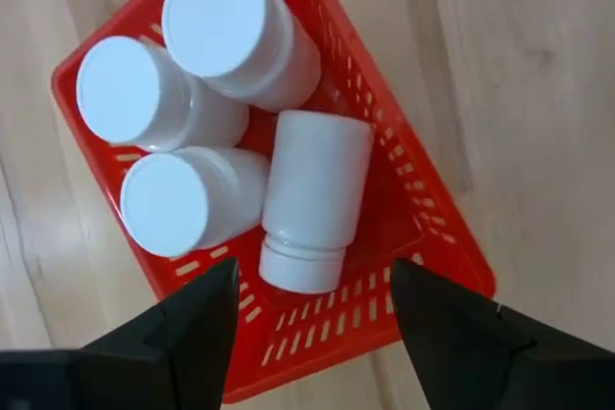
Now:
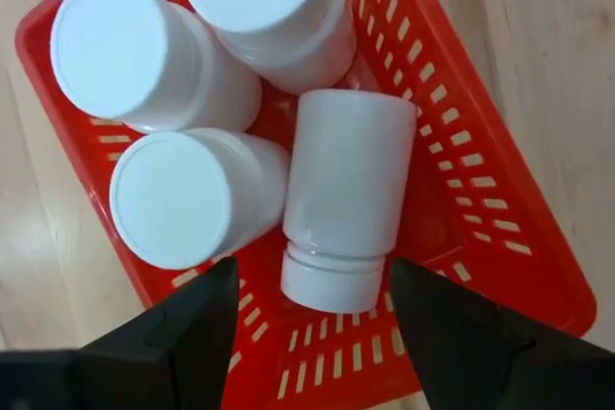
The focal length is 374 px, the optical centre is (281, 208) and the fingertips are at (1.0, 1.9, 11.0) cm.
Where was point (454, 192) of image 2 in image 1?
[409, 193]
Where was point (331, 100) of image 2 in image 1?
[295, 120]
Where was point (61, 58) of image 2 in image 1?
[85, 97]
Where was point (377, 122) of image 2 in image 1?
[332, 139]
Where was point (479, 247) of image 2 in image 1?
[430, 238]
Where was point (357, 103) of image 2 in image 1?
[316, 122]
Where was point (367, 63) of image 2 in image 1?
[335, 83]
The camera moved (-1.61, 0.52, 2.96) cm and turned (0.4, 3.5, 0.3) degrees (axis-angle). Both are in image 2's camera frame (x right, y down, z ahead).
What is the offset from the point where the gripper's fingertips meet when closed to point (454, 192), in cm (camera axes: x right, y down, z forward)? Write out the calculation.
Same point in image 1: (409, 193)
Lens distortion: small
Without the rotation = (409, 193) rotated by (-0.4, -3.5, -0.3) degrees = (384, 195)
Disparity in x = 384 − 454 = -70 px
Pixels from centre = 384 − 281 = 103 px
Depth = (focal length × move right − pixels from centre × move ahead) ÷ disparity = (374 × (-1.61) − 103 × 2.96) ÷ (-70) = (-602.14 − 304.88) ÷ (-70) = -907.02 ÷ (-70) = 13.0 cm
Right of the camera = (x − centre x) × depth ÷ focal length = (454 − 281) × 13.0 ÷ 374 = 6.0 cm
Down from the camera = (y − centre y) × depth ÷ focal length = (192 − 208) × 13.0 ÷ 374 = -0.6 cm
From the fingertips = (right, down, depth) − fingertips = (6.0, -0.6, 13.0) − (1.0, 1.9, 11.0) = (5.0, -2.5, 2.0) cm
Between the fingers? no
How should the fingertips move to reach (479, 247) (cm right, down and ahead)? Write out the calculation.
Same point in image 1: (430, 238)
Lens distortion: small
Without the rotation = (430, 238) rotated by (-0.4, -3.5, -0.3) degrees = (404, 239)
Disparity in x = 404 − 479 = -75 px
Pixels from centre = 404 − 281 = 123 px
Depth = (focal length × move right − pixels from centre × move ahead) ÷ disparity = (374 × (-1.61) − 123 × 2.96) ÷ (-75) = (-602.14 − 364.08) ÷ (-75) = -966.22 ÷ (-75) = 12.9 cm
Right of the camera = (x − centre x) × depth ÷ focal length = (479 − 281) × 12.9 ÷ 374 = 6.8 cm
Down from the camera = (y − centre y) × depth ÷ focal length = (247 − 208) × 12.9 ÷ 374 = 1.3 cm
From the fingertips = (right, down, depth) − fingertips = (6.8, 1.3, 12.9) − (1.0, 1.9, 11.0) = (5.8, -0.6, 1.9) cm
Between the fingers? no
